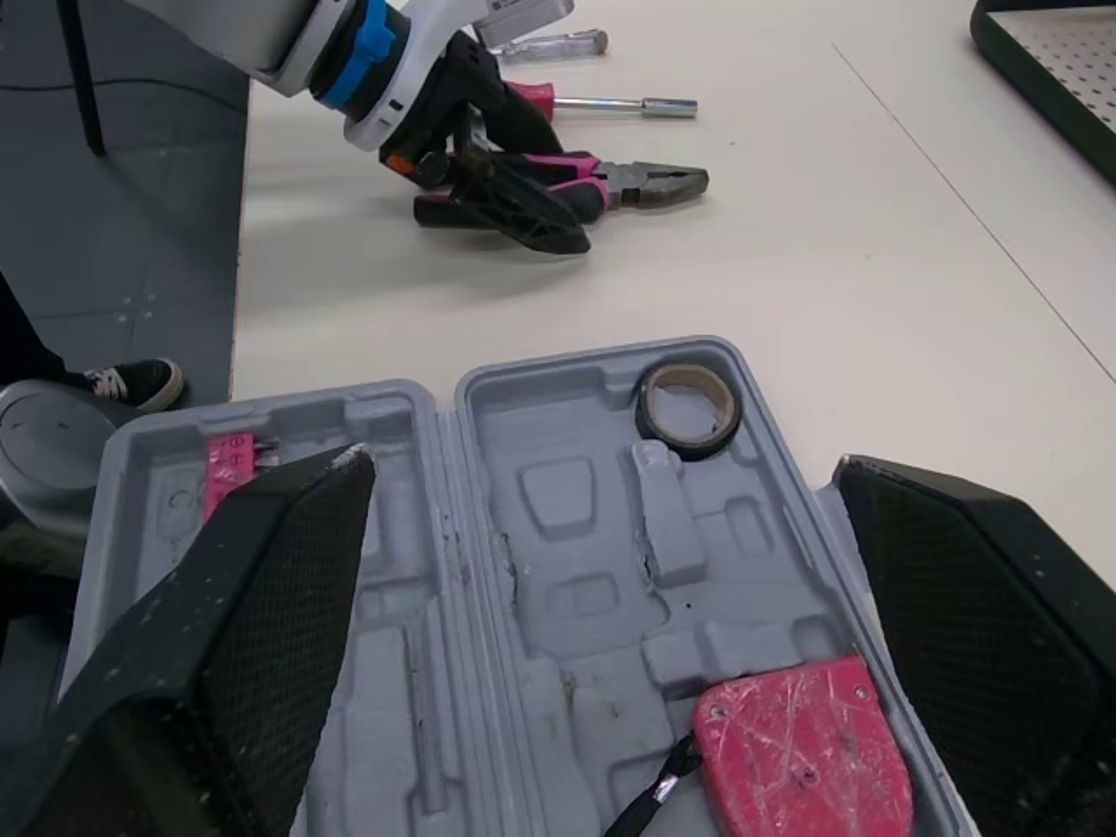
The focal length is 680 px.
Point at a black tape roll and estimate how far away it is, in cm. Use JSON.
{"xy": [694, 449], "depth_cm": 26.4}
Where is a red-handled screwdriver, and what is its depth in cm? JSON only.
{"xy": [680, 108], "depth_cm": 40.1}
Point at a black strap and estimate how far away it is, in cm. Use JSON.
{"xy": [684, 759], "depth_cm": 20.5}
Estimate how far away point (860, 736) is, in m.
0.202
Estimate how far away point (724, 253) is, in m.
0.344
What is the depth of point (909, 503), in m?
0.082
